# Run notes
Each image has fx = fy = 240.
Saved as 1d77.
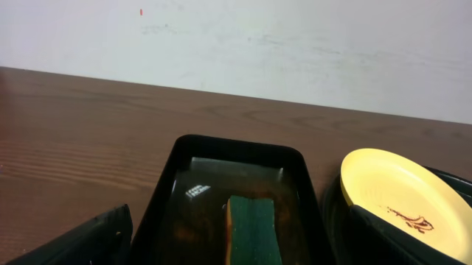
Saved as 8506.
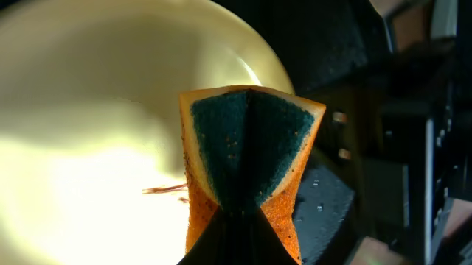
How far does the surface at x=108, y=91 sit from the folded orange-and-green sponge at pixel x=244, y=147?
about 92 mm
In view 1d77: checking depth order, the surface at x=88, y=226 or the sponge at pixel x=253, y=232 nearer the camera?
the surface at x=88, y=226
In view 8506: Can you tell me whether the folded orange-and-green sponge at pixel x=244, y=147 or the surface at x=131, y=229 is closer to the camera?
the folded orange-and-green sponge at pixel x=244, y=147
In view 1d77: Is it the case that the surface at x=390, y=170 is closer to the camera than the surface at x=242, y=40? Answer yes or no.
yes
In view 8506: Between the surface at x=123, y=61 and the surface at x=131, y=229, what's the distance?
about 102 mm
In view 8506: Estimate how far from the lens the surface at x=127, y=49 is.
about 130 mm
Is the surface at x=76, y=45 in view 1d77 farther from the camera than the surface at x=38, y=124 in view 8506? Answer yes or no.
yes
